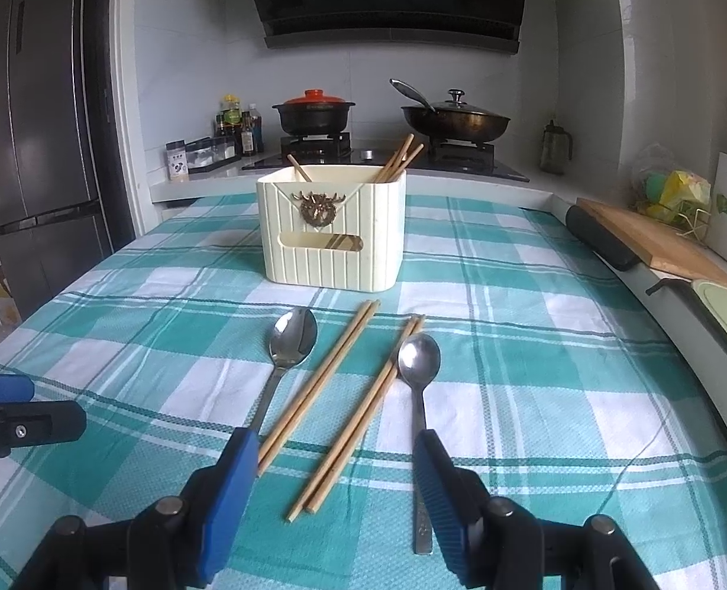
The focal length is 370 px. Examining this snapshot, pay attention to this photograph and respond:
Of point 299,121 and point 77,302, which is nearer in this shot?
point 77,302

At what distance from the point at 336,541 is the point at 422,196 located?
0.736m

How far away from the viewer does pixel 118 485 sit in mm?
178

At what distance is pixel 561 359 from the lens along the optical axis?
310mm

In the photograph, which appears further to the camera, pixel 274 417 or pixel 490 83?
pixel 490 83

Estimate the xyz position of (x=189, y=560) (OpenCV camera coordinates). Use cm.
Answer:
(-3.6, 5.5, 5.5)

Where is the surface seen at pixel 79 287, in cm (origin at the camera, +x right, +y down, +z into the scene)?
(-44.3, -2.7, 44.5)

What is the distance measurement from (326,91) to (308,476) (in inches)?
53.25

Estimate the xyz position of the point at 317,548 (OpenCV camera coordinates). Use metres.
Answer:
(-0.023, 0.135, 0.159)

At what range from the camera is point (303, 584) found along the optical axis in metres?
0.139

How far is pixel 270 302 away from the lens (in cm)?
39.3

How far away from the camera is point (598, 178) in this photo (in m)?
0.869

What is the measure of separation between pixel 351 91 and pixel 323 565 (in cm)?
139.7

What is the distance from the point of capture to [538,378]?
0.288m

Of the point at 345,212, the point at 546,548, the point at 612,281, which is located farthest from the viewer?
the point at 612,281

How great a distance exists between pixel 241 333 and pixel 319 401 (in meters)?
0.125

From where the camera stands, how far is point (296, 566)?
149 millimetres

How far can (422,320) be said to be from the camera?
35.9 cm

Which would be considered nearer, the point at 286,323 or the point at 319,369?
the point at 319,369

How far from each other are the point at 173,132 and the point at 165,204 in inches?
9.83

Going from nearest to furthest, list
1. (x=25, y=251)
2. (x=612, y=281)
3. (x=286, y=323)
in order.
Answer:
(x=286, y=323) → (x=612, y=281) → (x=25, y=251)

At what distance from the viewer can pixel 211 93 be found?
1.104 meters

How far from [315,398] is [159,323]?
214 mm
